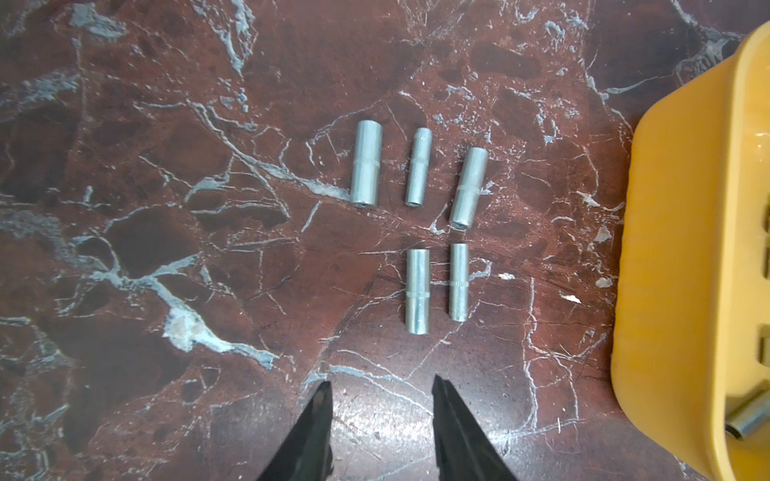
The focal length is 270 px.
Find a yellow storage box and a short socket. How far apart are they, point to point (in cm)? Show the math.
Yellow storage box: pixel (694, 286), depth ≈ 13.7 cm
Short socket: pixel (365, 184), depth ≈ 16.0 cm
Gap in the image plane ≈ 17.8 cm
Depth gap = 16.0 − 13.7 = 2.3 cm
Total distance = √(gap in the image plane² + depth gap²) = √(17.8² + 2.3²) = 17.9 cm
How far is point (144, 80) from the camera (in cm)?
16.4
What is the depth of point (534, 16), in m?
0.198
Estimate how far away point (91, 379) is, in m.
0.150
